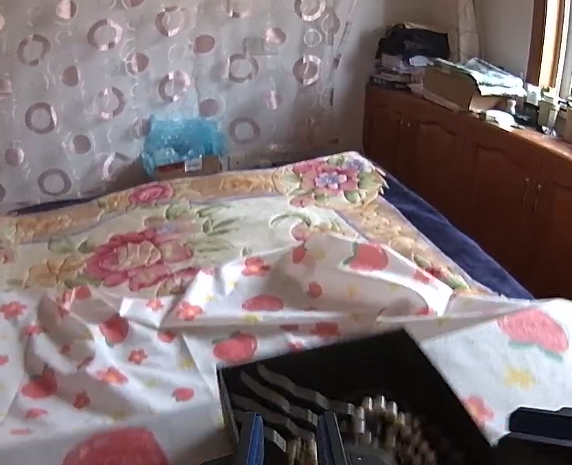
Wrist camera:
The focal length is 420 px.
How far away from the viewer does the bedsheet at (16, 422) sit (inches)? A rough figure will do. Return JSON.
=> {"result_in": 18}
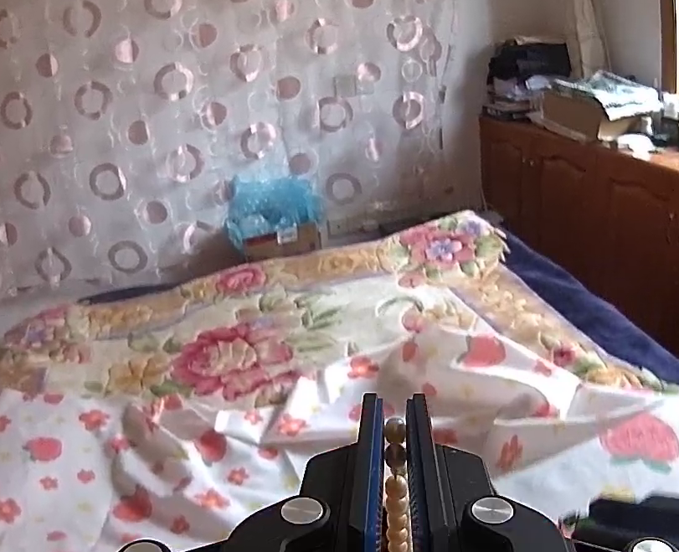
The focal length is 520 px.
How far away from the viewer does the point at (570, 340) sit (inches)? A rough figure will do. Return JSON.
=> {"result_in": 39}
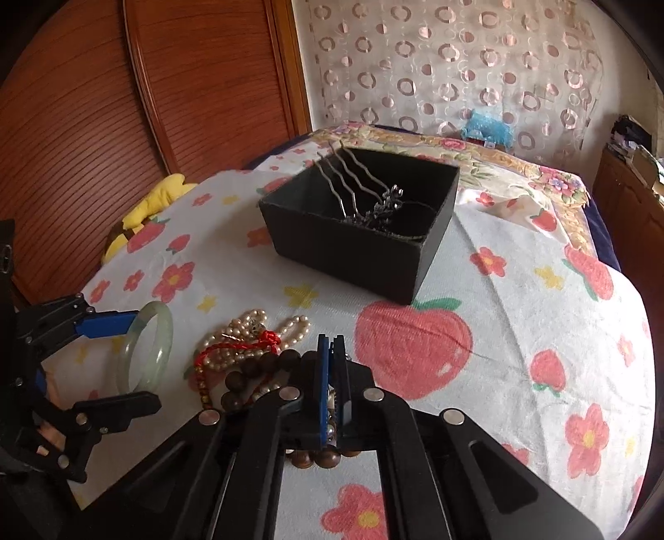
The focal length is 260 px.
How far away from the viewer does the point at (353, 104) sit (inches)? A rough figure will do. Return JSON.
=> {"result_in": 70}
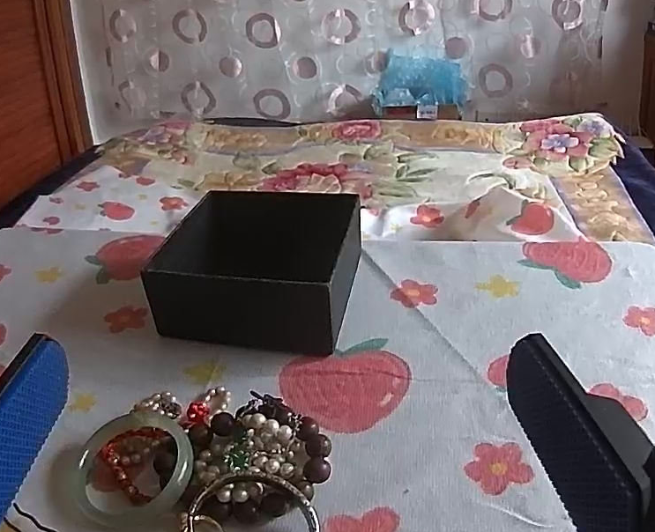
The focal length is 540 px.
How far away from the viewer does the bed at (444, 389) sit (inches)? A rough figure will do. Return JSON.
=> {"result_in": 13}
